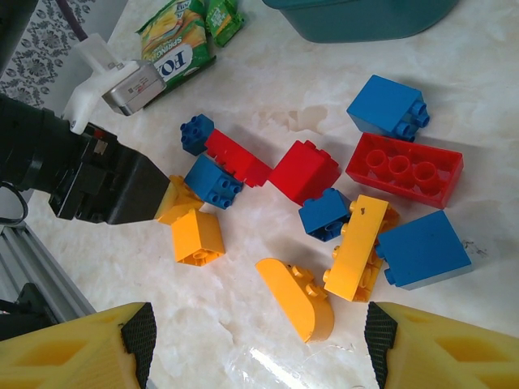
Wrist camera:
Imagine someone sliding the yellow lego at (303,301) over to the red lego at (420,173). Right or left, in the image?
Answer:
Right
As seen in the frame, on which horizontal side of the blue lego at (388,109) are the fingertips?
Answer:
Left
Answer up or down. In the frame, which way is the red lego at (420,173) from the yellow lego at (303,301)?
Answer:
Up
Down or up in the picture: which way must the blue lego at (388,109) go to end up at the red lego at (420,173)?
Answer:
Down
